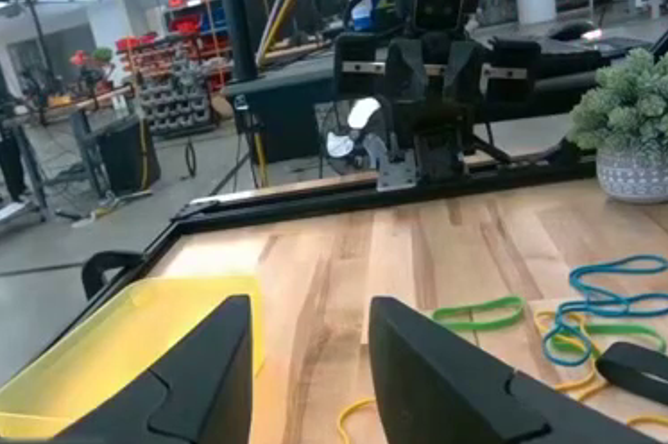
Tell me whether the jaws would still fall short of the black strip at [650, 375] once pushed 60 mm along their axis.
Yep.

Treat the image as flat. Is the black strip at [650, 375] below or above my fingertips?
Below.

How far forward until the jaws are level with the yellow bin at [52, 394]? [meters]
About 0.196 m.

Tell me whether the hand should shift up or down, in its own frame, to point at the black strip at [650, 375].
Down.

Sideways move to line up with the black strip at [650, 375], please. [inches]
Right: 6.8 in.

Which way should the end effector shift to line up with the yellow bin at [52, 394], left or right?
Left.

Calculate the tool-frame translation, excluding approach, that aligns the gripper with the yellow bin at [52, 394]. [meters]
Left: 0.136 m / down: 0.163 m.

